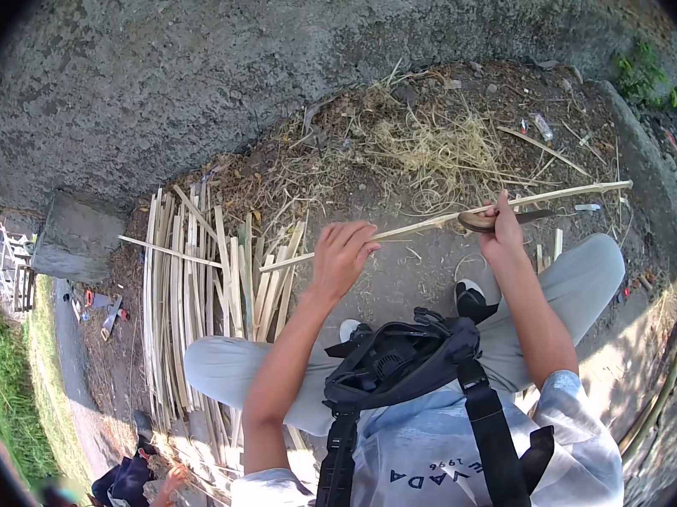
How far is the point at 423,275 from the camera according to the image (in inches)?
31.28

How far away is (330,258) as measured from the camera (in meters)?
0.400

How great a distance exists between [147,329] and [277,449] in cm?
110.3

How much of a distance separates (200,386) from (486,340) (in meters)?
0.522

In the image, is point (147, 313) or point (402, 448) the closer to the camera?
point (402, 448)

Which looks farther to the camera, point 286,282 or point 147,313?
point 147,313

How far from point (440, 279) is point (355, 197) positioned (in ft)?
1.314

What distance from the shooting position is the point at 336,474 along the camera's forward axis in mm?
200

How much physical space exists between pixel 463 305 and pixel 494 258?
417 millimetres

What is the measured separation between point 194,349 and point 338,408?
0.285 m

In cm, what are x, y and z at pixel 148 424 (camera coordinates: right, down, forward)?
(-108.8, 96.7, 93.7)

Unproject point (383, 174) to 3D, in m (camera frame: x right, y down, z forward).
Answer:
(0.152, -0.268, 0.852)

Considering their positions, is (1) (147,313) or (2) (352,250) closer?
(2) (352,250)

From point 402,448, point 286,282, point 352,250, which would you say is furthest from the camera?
point 286,282

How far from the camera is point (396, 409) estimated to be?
381 millimetres

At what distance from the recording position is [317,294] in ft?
1.325

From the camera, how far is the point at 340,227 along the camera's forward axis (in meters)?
0.413

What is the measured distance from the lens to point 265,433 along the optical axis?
11.84 inches

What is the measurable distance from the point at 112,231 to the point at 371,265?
4.689 feet

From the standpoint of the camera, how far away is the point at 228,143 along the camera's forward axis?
1029 mm

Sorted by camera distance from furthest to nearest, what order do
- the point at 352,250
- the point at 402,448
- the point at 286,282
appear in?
1. the point at 286,282
2. the point at 352,250
3. the point at 402,448

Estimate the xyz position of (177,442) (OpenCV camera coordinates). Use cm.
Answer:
(-86.9, 100.5, 91.2)

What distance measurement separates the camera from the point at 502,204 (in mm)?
363
